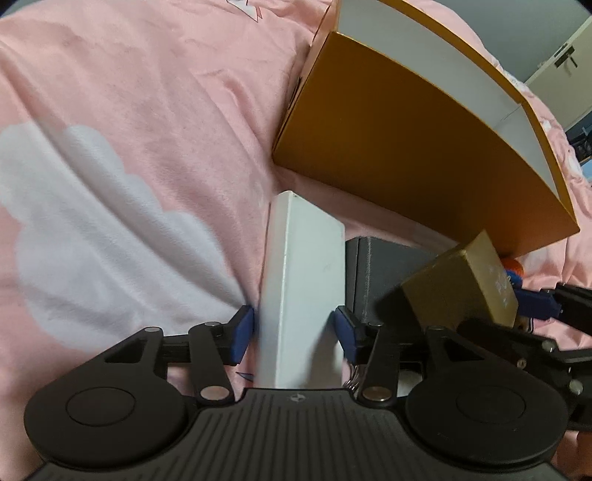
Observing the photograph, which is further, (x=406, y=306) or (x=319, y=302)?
(x=406, y=306)

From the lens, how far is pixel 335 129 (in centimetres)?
17.0

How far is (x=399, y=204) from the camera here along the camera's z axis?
23.3 cm

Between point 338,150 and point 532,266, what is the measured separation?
313 mm

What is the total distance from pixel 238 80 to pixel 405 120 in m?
0.139

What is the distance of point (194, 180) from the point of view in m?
0.126

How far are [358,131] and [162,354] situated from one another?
165mm

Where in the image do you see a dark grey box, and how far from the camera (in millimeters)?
[377, 274], 183 millimeters

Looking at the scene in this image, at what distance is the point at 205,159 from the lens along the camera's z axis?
13.2 centimetres

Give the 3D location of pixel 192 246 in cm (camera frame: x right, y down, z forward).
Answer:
(-4.9, -0.1, 12.2)

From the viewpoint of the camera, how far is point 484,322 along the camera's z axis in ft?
0.419

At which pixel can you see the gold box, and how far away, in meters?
[463,281], 0.141 meters

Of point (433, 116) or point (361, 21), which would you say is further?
point (361, 21)

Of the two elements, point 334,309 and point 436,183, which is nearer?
point 334,309

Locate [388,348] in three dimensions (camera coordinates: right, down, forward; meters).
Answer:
(0.030, 0.033, 0.083)

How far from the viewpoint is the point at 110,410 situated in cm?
4.6

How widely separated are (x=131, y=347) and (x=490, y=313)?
177 mm

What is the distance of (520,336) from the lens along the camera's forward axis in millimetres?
106

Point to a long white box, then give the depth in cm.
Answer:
[303, 281], 14.6 cm

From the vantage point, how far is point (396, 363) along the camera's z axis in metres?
0.074
